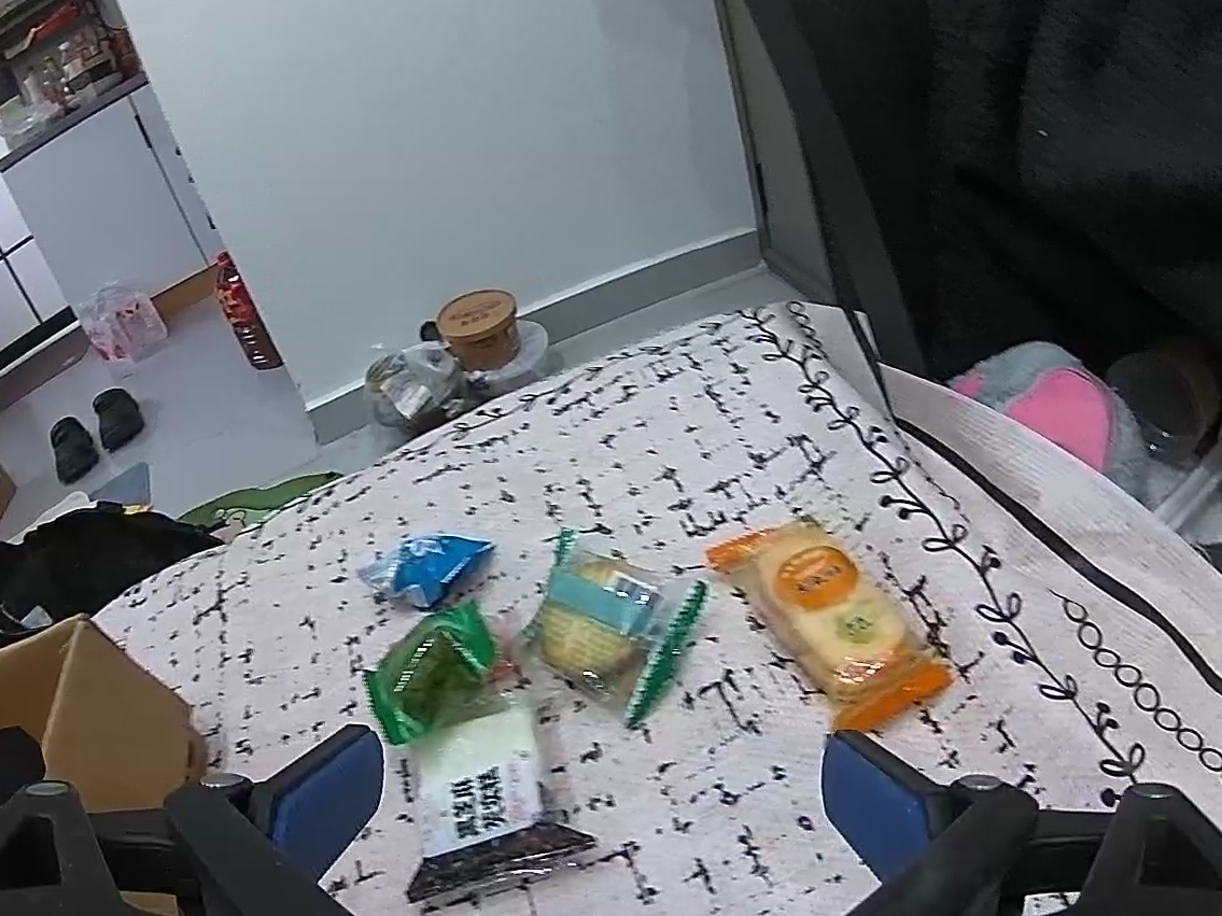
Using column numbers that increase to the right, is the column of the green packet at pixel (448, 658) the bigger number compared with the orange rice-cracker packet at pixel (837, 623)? No
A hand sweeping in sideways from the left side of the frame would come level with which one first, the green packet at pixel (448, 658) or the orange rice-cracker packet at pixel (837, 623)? The green packet
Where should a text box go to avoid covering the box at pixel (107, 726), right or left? Right
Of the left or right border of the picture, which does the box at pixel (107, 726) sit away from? Right
